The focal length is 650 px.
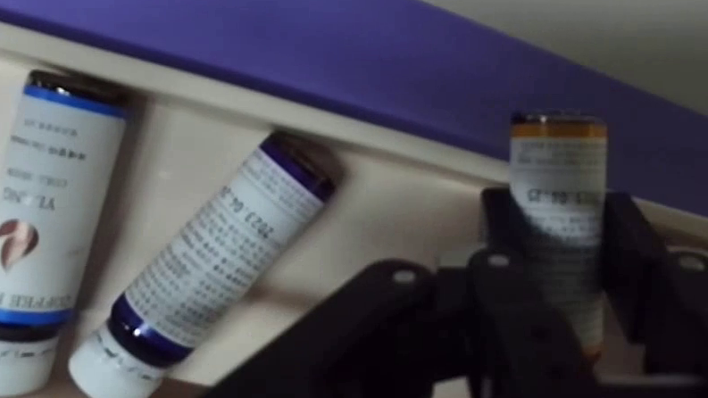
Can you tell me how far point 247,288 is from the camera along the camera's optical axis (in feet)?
0.592

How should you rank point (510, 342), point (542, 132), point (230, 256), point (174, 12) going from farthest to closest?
point (174, 12), point (230, 256), point (542, 132), point (510, 342)

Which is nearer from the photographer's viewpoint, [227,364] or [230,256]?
[230,256]

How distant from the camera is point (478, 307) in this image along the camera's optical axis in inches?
4.49

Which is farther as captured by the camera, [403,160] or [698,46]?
[698,46]

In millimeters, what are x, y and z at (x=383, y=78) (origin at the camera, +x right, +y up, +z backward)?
(9, 37, -198)

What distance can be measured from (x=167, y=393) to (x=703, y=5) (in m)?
0.205

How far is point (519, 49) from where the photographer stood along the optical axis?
20.1 centimetres

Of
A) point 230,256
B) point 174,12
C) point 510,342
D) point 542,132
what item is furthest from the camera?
point 174,12

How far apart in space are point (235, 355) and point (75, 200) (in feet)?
0.202

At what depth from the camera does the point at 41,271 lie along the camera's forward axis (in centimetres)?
17.0

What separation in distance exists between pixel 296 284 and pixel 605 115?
0.364 feet

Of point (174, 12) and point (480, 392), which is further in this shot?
point (174, 12)

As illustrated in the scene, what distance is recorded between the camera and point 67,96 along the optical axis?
0.166m

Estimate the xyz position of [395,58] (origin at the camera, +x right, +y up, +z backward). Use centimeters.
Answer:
(1.3, 4.3, -19.8)

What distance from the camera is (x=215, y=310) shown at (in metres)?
0.176

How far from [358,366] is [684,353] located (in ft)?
0.175

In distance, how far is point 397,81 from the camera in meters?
0.198

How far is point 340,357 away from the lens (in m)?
0.100

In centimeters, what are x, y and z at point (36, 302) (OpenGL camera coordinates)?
(-7.5, -2.4, -17.1)

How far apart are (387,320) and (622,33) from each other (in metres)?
0.145

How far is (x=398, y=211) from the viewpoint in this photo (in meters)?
0.196

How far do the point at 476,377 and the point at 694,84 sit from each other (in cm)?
14.3
